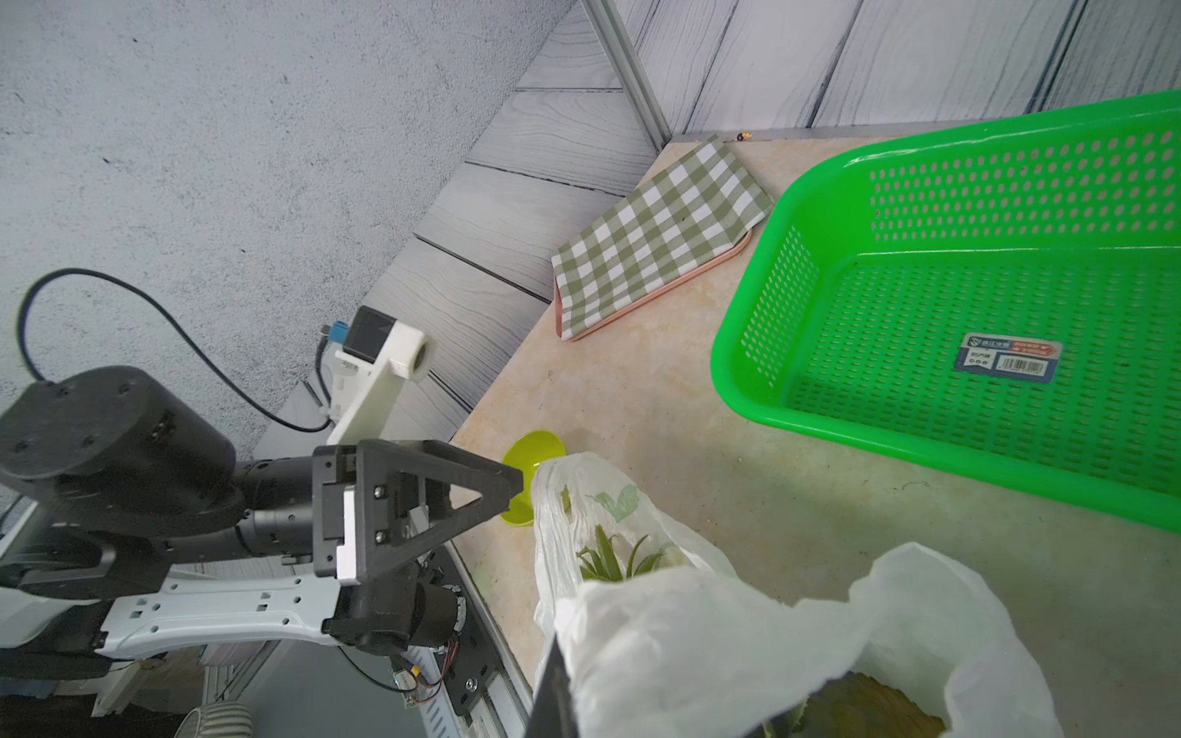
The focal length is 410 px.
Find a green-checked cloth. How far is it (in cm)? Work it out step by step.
Location: (691, 211)
Endpoints: (561, 299), (748, 174)
Span in pixels = sqrt((748 - 561)^2 + (299 - 174)^2) = 225 px
Actual span: about 30.8 cm
Depth = focal length * actual span / span in pixels = 410 * 30.8 / 225 = 56.1 cm
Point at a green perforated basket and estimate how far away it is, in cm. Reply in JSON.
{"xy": [1006, 226], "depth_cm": 33.5}
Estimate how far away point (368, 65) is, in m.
0.514
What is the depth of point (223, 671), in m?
0.753
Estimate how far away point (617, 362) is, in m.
0.551
